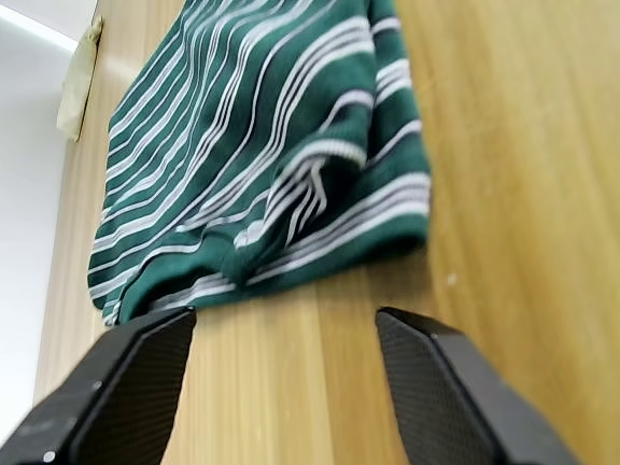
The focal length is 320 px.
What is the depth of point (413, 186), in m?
0.099
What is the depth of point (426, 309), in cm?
9.8
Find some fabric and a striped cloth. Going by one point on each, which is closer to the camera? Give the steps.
Fabric: at (75, 95), depth ~ 57.3 cm
Striped cloth: at (222, 126), depth ~ 16.3 cm
Comparison: 16.3 < 57.3
Answer: striped cloth
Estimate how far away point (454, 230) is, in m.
0.094
